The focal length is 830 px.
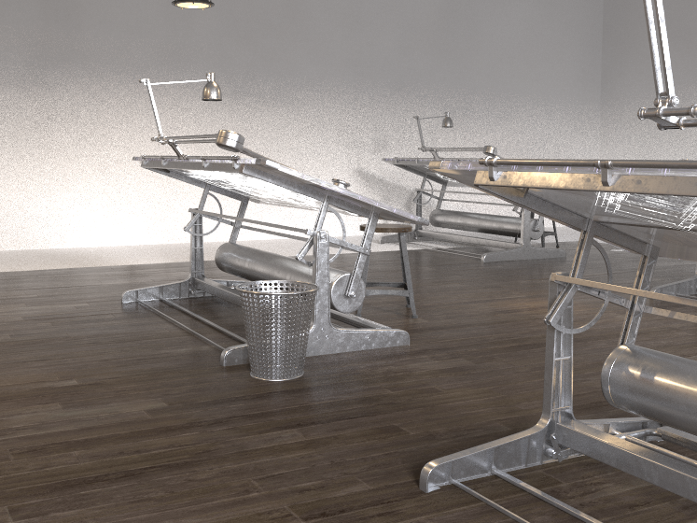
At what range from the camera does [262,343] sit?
339 cm

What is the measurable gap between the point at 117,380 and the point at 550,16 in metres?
9.13

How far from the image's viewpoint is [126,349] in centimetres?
391

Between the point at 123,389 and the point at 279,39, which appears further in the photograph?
the point at 279,39

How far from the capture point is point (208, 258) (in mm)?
7467

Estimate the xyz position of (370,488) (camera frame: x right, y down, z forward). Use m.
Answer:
(0.06, 0.63, 2.34)

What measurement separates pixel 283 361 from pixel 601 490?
163 cm

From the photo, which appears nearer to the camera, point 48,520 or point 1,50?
point 48,520

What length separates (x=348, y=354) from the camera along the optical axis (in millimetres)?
3904

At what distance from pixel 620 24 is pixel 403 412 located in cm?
952

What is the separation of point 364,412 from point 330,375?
20.0 inches

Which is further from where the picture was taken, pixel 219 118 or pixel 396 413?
pixel 219 118

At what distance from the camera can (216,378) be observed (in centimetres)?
344

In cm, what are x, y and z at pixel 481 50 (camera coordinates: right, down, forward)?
(169, -266, 1039)

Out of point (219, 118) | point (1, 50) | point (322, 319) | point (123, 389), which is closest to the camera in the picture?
point (123, 389)

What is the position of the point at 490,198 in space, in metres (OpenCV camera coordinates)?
(1.83, -0.82, 10.72)

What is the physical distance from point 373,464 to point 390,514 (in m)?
0.35

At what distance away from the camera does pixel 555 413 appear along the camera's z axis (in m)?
2.56

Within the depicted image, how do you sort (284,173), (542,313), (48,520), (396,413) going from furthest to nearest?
1. (542,313)
2. (284,173)
3. (396,413)
4. (48,520)

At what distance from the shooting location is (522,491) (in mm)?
2351

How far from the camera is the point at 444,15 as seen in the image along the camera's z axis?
396 inches

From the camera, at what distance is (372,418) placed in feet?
9.72

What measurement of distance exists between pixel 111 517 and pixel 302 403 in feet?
3.56
